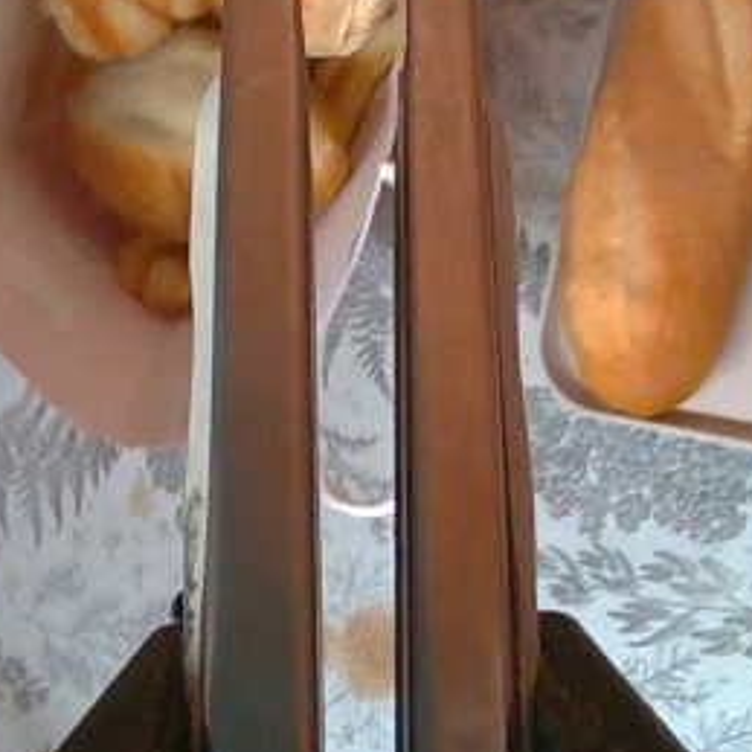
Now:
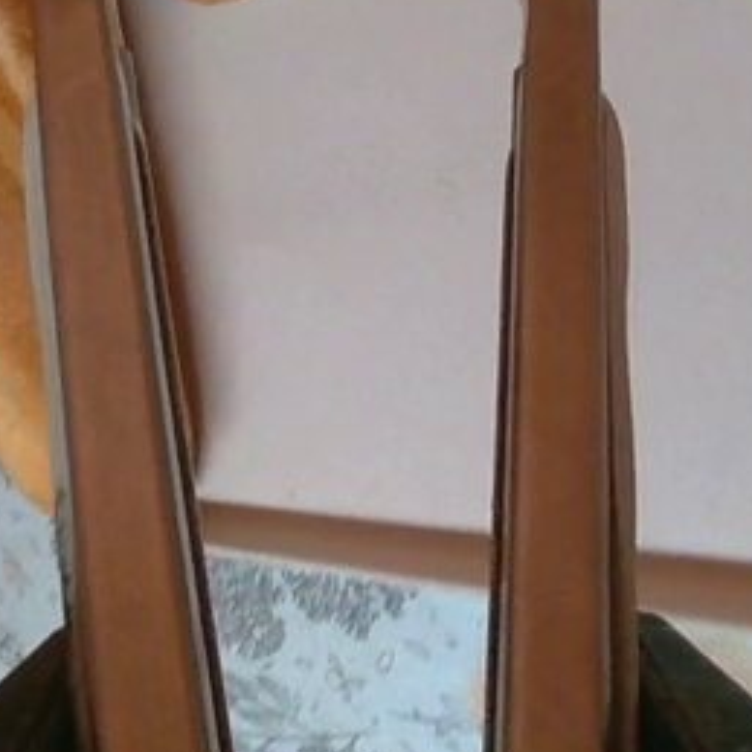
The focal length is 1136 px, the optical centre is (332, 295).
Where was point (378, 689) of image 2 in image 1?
out of view
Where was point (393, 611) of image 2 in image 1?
out of view
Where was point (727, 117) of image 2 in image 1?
out of view
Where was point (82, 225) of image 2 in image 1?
moved
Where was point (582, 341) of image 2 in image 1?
moved
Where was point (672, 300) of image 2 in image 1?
out of view
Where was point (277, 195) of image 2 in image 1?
out of view
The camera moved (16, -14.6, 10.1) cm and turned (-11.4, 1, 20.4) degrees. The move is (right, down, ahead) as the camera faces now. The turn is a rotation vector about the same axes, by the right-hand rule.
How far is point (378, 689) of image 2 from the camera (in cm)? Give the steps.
In image 1: out of view, so can't triangulate
Depth ~ 29.2 cm
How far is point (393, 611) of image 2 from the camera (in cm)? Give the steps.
In image 1: out of view, so can't triangulate
Depth ~ 28.5 cm
